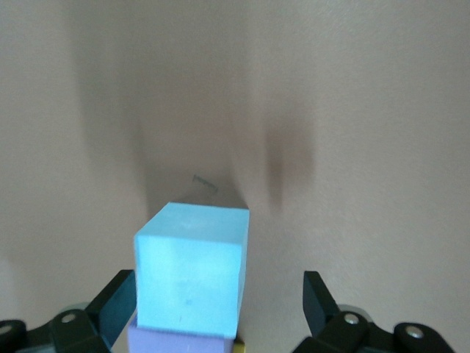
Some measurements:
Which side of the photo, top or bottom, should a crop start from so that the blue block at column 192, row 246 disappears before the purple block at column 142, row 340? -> top
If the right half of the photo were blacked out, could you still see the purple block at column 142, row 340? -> yes
